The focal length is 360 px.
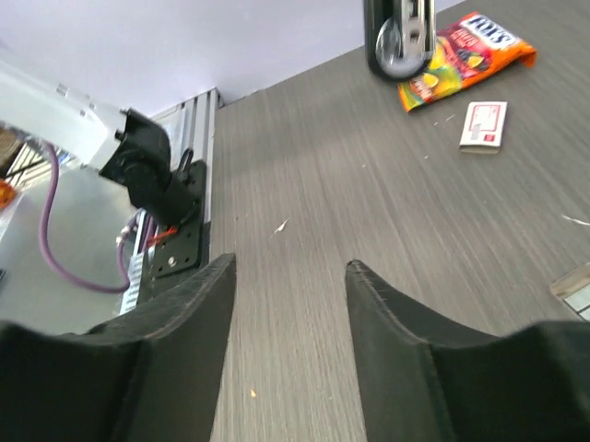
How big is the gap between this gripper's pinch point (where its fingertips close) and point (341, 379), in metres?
0.205

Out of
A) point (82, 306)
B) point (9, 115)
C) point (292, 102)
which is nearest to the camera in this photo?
point (9, 115)

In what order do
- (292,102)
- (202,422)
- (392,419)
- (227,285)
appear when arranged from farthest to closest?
(292,102) → (227,285) → (202,422) → (392,419)

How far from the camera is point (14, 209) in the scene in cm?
72.7

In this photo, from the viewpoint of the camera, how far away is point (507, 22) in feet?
1.628

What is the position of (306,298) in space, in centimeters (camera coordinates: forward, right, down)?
(36.9, 1.0, 8.0)

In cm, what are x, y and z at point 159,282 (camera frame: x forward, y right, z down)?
(45.2, -17.3, 7.8)

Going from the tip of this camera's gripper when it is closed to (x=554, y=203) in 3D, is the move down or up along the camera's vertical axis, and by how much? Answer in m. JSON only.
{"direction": "up", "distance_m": 0.034}

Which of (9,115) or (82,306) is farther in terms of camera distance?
(82,306)

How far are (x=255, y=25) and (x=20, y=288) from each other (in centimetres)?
58.0

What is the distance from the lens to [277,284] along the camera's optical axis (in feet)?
1.285

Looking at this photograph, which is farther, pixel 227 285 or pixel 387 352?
pixel 227 285

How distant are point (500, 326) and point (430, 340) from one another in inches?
10.69

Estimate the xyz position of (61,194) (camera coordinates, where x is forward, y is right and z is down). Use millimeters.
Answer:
(689, -453, -50)

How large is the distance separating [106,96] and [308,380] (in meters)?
0.657

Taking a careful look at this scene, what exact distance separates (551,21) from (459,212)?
0.319m

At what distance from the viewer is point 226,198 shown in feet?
1.661

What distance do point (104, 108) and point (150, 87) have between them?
345 mm

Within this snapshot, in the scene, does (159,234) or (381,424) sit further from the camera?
(159,234)

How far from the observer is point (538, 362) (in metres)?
0.037

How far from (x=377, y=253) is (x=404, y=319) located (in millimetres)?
292

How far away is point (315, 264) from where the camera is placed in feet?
1.274

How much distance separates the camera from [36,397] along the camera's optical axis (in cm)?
4.2

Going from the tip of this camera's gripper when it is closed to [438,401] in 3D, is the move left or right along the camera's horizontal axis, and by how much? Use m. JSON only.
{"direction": "right", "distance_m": 0.026}

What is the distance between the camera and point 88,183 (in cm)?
67.5

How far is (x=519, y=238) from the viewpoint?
322mm

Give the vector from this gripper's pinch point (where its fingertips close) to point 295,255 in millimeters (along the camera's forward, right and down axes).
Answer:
(256, 2, 21)
